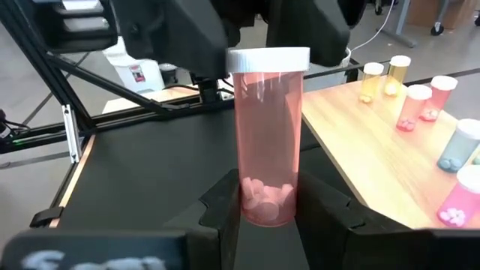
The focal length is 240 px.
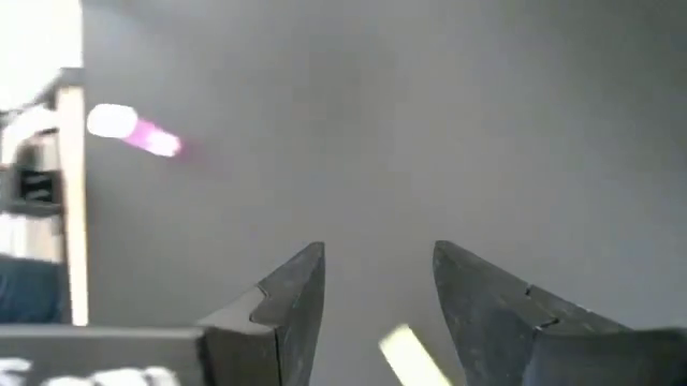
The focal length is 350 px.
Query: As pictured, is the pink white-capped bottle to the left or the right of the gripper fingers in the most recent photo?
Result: Left
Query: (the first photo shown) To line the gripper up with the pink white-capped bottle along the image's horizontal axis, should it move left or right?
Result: Right
